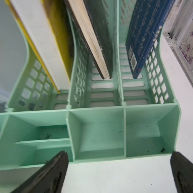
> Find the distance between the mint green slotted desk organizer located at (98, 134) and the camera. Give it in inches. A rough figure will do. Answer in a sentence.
Measured from the camera, the mint green slotted desk organizer located at (98, 134) is 8 inches away.
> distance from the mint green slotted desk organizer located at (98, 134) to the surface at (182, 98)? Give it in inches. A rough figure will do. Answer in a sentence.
Measured point to point, the mint green slotted desk organizer located at (98, 134) and the surface at (182, 98) are 9 inches apart.
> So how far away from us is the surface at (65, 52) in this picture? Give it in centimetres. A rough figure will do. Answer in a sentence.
Seen from the camera, the surface at (65, 52) lies at a depth of 20 centimetres.
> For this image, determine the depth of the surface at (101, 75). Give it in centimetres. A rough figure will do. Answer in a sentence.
From the viewpoint of this photo, the surface at (101, 75) is 27 centimetres away.
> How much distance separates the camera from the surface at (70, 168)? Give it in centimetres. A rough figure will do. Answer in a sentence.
The z-distance from the camera to the surface at (70, 168) is 21 centimetres.
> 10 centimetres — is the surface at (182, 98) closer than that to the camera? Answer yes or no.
No.
